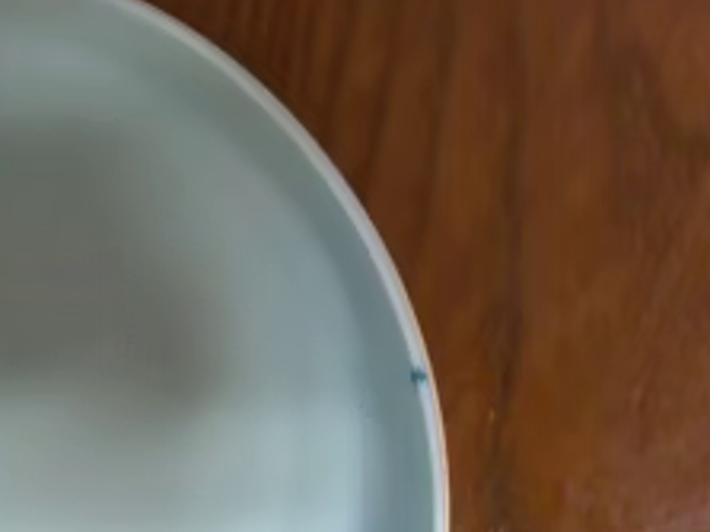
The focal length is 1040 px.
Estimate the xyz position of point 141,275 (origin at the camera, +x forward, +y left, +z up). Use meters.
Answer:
(0.181, 0.038, -0.002)

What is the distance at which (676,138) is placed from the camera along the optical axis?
179 millimetres

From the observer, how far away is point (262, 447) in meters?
0.178

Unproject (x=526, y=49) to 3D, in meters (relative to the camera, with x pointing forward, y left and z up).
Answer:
(0.182, -0.028, 0.035)

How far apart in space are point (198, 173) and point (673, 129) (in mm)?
77

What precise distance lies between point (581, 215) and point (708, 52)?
0.104 feet

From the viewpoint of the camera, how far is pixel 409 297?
0.594ft

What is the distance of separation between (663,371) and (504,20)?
0.064m

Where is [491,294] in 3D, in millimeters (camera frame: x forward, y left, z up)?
(180, -22, -5)

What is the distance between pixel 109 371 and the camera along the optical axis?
0.182m

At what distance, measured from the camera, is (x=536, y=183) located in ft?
0.591

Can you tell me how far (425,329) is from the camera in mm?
180

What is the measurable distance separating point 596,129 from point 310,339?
0.191 ft

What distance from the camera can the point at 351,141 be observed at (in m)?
0.184

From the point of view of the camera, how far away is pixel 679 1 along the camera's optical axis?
7.10 inches

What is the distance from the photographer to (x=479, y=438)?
0.583ft

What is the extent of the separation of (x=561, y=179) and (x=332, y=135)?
39 mm

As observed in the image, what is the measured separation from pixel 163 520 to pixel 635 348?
0.280ft
